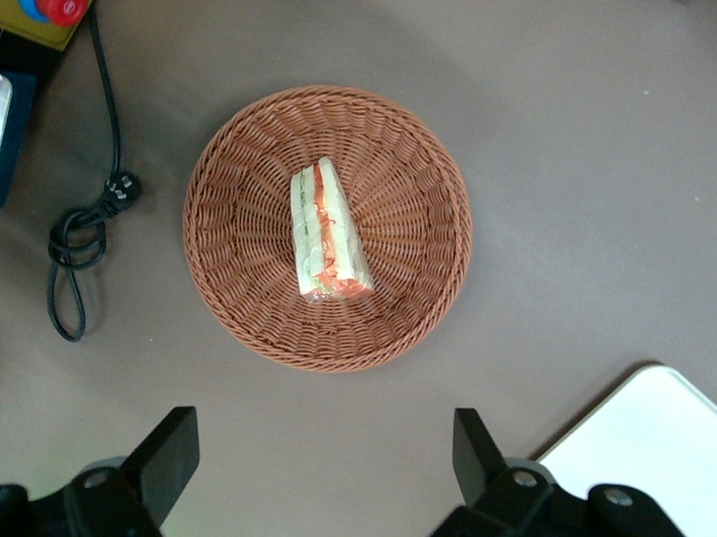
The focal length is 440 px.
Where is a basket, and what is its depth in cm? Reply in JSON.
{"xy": [426, 293], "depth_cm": 46.7}
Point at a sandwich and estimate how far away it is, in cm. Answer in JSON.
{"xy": [326, 234], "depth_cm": 39.2}
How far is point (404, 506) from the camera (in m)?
0.574
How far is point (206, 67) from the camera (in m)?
0.459
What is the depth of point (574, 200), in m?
0.471
